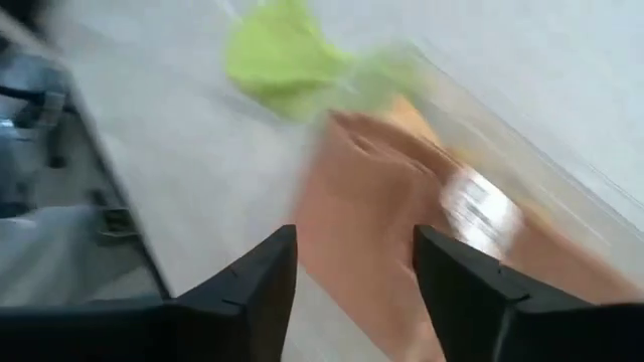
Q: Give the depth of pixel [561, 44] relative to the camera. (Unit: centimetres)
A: 29.9
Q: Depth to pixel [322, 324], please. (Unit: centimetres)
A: 36.6
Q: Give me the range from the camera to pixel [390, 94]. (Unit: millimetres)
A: 347
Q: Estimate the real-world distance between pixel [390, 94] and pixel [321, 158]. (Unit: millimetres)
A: 157
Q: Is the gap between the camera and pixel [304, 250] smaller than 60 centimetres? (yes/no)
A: yes
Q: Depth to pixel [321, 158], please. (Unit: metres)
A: 0.231
